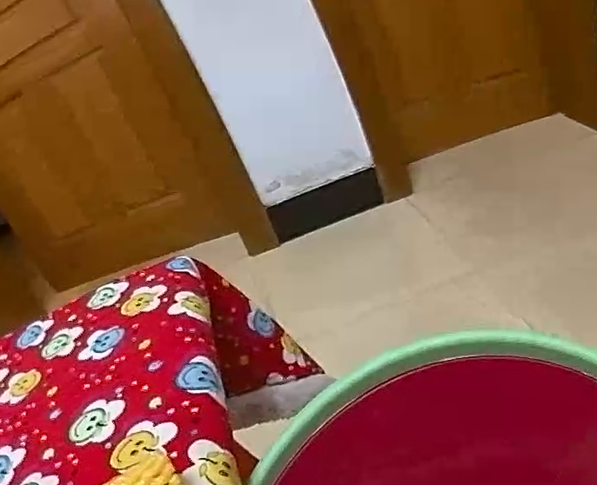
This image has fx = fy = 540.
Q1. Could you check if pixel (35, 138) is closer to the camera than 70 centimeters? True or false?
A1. false

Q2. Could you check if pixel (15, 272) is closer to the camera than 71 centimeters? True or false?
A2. false

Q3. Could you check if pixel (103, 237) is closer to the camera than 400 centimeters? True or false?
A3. true

